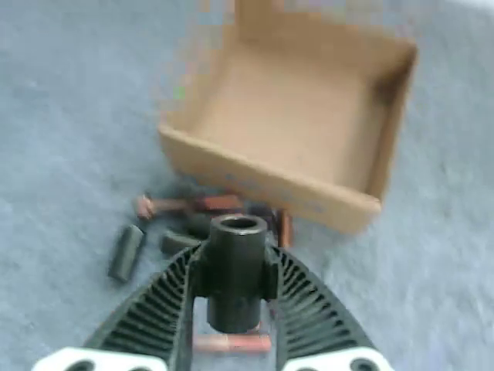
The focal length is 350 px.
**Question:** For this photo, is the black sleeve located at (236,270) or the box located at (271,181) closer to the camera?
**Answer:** The black sleeve.

